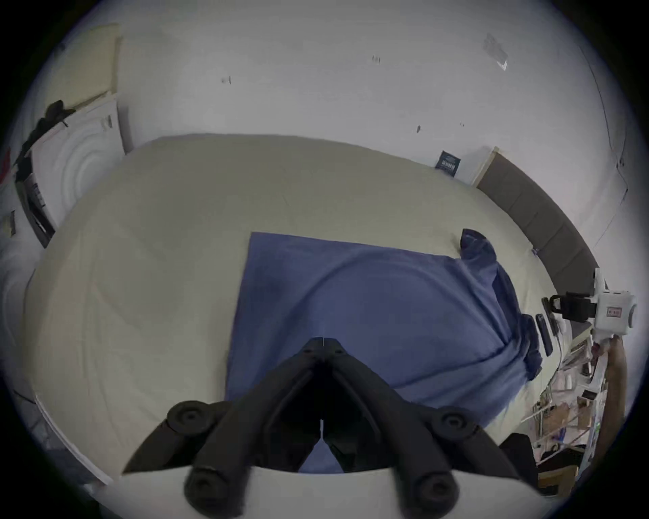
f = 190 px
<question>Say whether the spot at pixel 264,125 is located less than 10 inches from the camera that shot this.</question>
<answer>Nope.</answer>
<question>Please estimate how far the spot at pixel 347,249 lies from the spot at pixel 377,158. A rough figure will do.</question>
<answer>They're about 23 inches apart.</answer>
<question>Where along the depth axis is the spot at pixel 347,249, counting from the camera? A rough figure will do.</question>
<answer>13 inches or so.</answer>
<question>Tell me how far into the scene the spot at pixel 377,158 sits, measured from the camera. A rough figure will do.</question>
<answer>About 28 inches.</answer>
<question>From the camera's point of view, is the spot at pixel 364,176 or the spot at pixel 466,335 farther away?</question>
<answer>The spot at pixel 364,176 is further.</answer>
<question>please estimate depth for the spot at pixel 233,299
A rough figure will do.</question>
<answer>Its depth is about 9 inches.</answer>
